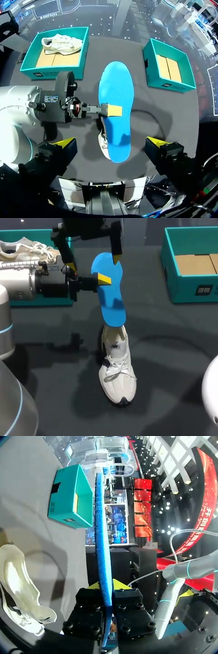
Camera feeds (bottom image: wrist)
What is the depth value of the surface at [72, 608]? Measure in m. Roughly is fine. About 0.53 metres.
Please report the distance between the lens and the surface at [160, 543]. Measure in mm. About 6262 millimetres.
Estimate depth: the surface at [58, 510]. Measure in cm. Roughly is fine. I'd say 37 centimetres.
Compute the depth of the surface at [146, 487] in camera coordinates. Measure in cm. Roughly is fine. Approximately 615 centimetres.
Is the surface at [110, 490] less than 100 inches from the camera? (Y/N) N.
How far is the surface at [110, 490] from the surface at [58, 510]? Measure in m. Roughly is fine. My estimate is 6.46 metres.
